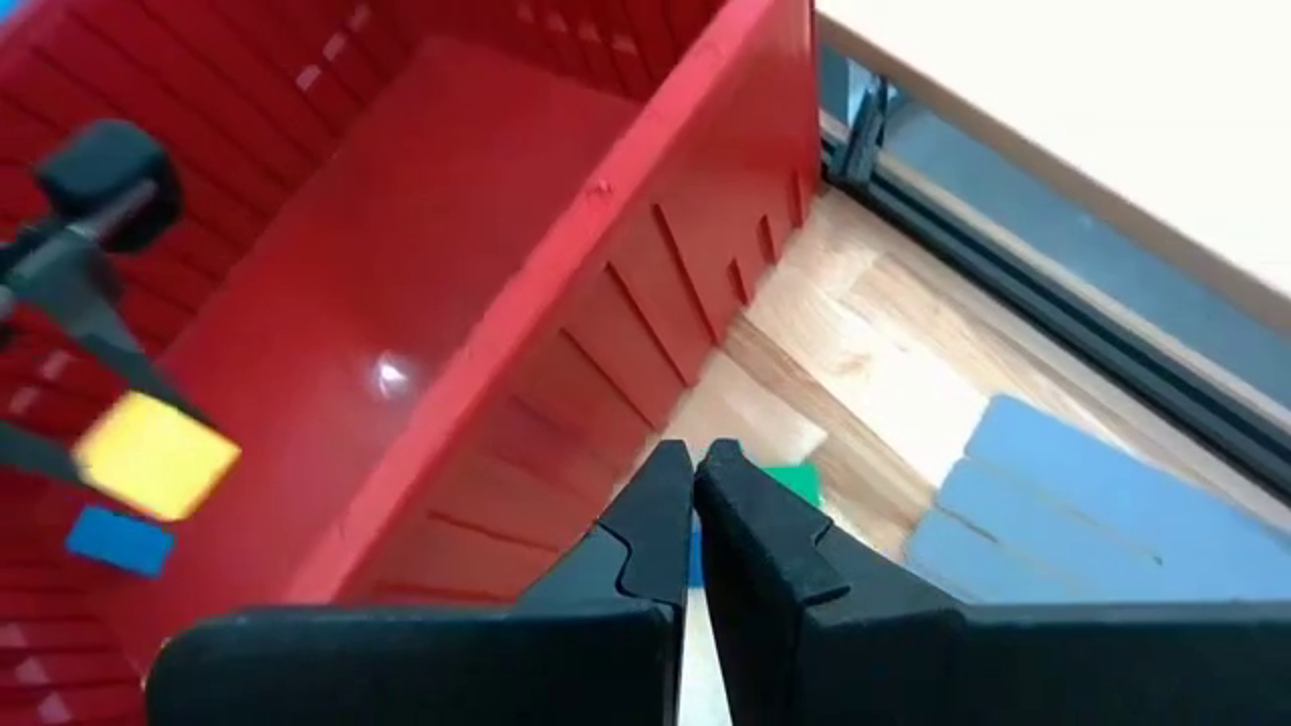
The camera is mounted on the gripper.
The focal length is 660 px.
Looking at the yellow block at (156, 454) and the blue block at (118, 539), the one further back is the blue block.
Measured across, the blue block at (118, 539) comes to 3.4 centimeters.
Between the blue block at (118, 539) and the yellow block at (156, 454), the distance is 28.5 centimeters.
